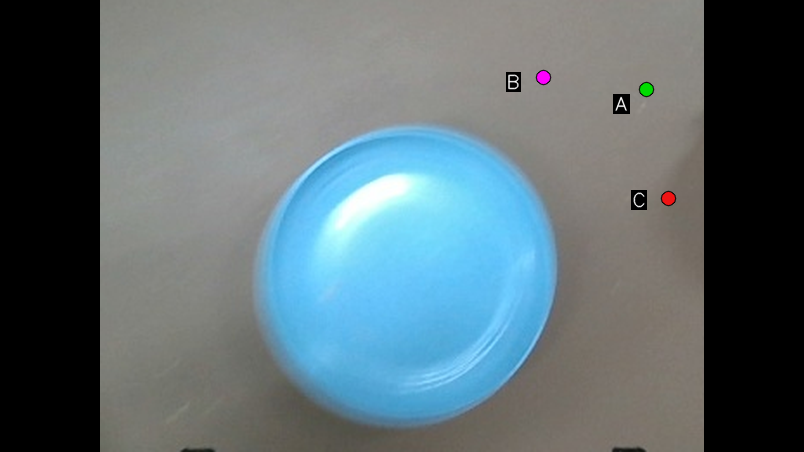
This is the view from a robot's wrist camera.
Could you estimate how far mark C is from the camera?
500 millimeters
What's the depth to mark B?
484 millimeters
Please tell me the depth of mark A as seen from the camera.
494 millimeters
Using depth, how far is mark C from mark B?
135 millimeters
